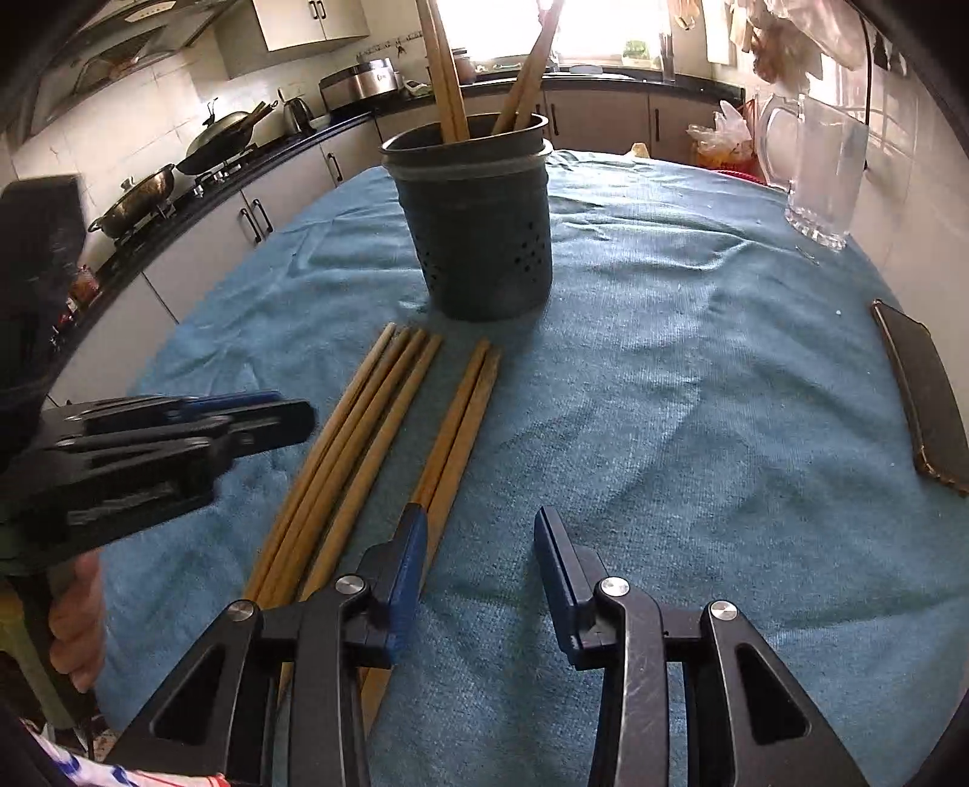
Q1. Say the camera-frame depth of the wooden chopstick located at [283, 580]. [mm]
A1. 124

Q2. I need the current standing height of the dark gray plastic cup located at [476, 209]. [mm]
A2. 98

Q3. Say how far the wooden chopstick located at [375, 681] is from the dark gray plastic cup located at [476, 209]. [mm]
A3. 190

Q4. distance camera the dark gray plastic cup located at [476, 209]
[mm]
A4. 145

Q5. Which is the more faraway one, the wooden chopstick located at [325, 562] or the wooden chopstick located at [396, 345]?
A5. wooden chopstick located at [396, 345]

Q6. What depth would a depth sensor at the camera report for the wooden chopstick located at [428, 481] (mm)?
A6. 144

